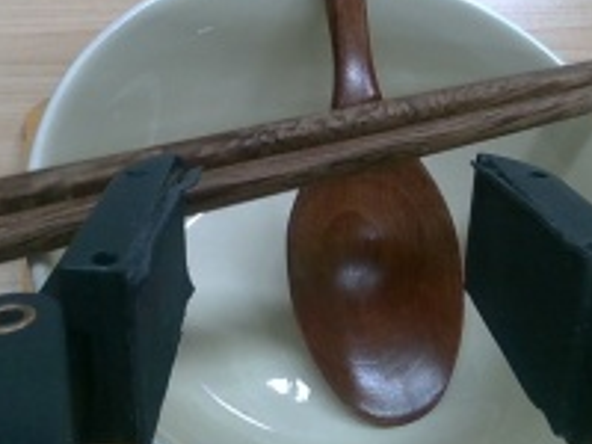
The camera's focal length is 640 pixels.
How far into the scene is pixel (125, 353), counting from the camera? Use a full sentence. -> From the look of it, pixel (125, 353) is 7.1 centimetres from the camera.
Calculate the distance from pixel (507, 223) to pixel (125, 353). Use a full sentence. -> The distance of pixel (507, 223) from pixel (125, 353) is about 5.3 centimetres.
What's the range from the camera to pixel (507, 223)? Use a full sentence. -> The z-distance from the camera to pixel (507, 223) is 9.0 centimetres.
